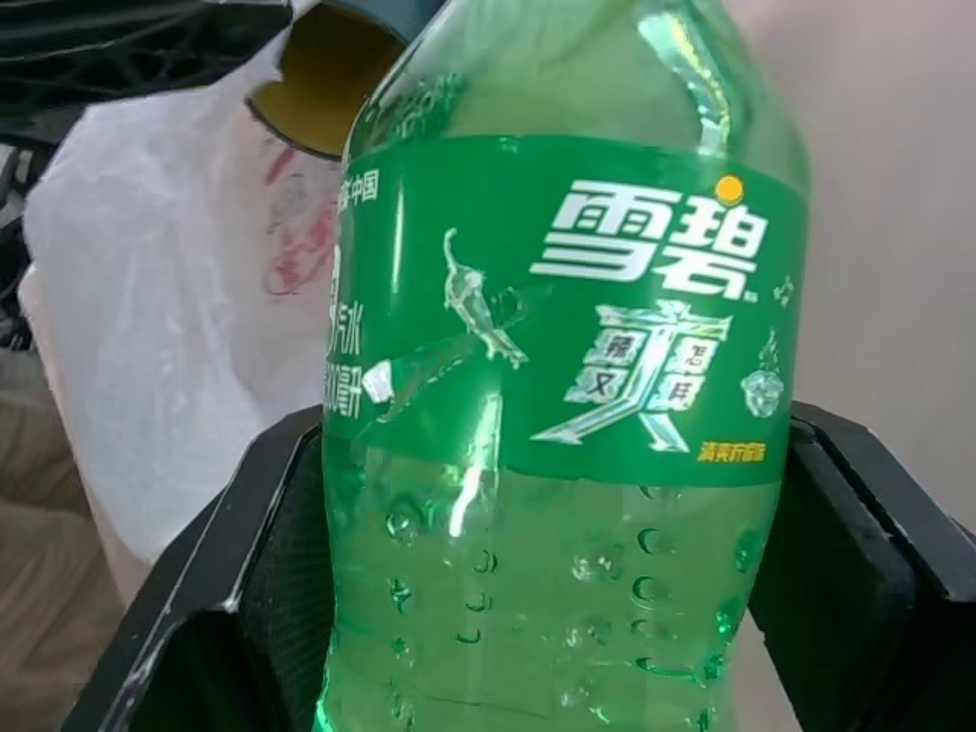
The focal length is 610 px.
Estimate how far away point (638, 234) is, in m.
0.06
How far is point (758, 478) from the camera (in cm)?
6.7
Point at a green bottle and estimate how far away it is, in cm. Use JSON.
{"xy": [568, 278], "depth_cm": 6.1}
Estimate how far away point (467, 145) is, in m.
0.06
